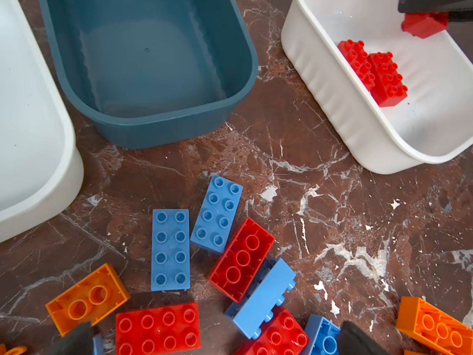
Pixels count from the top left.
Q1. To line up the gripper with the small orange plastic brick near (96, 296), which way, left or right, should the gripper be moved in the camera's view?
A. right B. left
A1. B

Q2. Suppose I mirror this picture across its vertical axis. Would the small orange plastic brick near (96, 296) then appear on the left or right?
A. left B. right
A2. B

